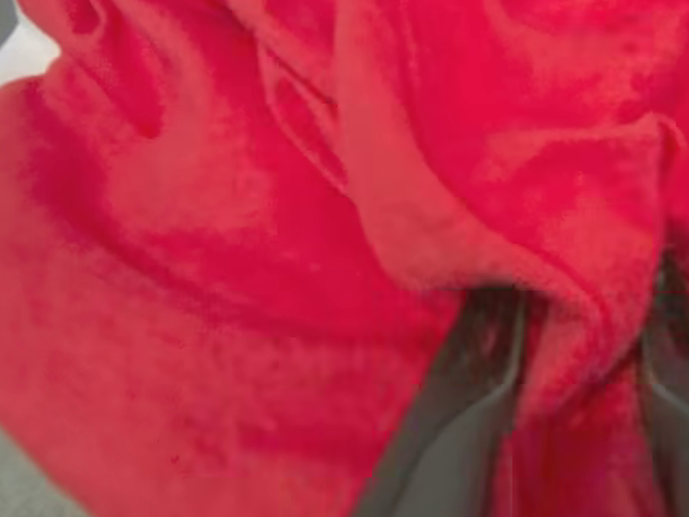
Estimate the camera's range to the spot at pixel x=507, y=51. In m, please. About 0.115 m.
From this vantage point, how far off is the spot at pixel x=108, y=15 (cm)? About 15.2 cm.
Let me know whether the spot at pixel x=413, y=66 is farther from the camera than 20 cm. Nope.
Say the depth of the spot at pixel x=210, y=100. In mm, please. About 137 mm.
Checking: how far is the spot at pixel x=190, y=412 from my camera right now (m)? About 0.127 m.
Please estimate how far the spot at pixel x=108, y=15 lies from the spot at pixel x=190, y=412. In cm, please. About 7.9 cm.
